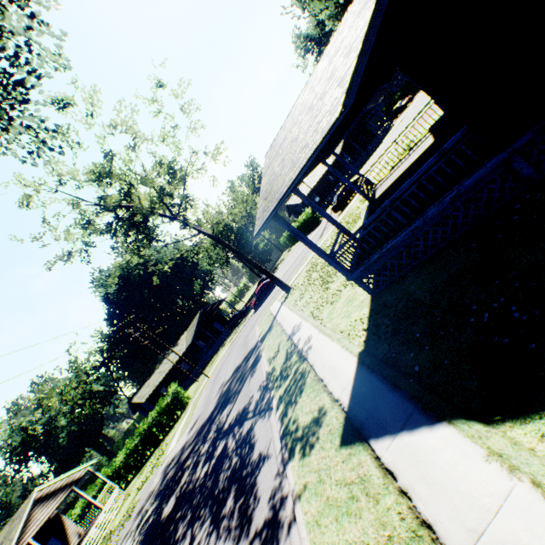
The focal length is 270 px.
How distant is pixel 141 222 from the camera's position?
20.9 metres

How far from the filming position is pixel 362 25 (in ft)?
23.8

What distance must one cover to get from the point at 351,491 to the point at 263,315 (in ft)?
75.1

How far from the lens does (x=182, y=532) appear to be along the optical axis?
9.75m

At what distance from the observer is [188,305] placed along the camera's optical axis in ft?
207

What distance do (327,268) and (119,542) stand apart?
21.1 m

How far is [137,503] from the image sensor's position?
64.0 feet

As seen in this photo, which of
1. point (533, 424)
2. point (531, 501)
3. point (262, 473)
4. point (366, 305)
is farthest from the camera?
point (366, 305)

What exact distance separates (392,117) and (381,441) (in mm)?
59437

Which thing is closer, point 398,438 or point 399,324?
point 398,438

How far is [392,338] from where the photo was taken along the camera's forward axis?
6.88m

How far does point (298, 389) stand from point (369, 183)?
1314 cm

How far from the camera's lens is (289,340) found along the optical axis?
1396 cm

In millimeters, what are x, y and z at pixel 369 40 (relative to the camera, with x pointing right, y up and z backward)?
(1934, 4644, -5453)

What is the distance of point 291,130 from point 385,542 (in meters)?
11.0

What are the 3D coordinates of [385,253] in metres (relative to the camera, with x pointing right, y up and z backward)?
(3.40, 0.58, -8.20)

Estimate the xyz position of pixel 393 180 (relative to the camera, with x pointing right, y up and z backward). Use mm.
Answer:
(6165, 4694, -13844)

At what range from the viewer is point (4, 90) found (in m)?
12.7

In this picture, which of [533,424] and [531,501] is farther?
[533,424]

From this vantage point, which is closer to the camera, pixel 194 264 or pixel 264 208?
pixel 264 208

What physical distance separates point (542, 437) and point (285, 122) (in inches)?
487

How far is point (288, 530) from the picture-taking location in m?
5.56

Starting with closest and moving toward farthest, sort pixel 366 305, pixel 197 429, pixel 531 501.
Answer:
pixel 531 501, pixel 366 305, pixel 197 429
